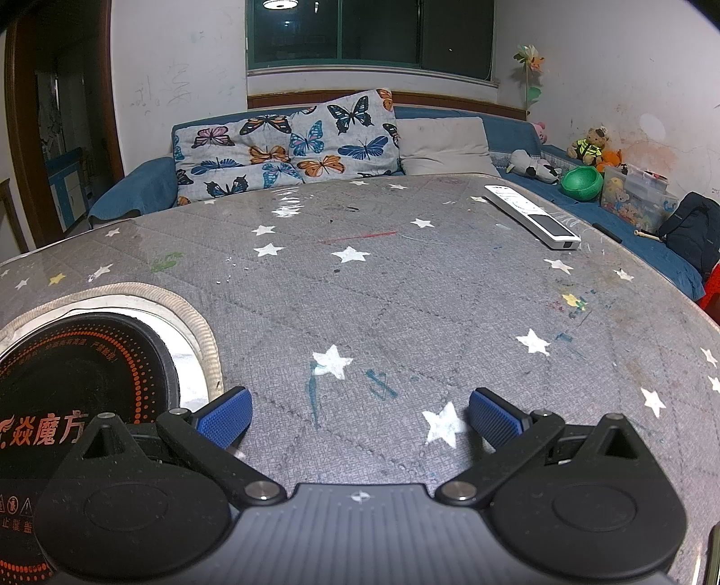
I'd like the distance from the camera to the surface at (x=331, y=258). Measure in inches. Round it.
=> 10
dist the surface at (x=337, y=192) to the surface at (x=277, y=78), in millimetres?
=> 2175
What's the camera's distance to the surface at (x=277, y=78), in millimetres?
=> 1882
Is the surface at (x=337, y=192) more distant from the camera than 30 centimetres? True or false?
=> true
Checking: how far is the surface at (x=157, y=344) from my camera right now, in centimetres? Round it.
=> 19
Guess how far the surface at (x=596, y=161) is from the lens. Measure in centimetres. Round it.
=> 151
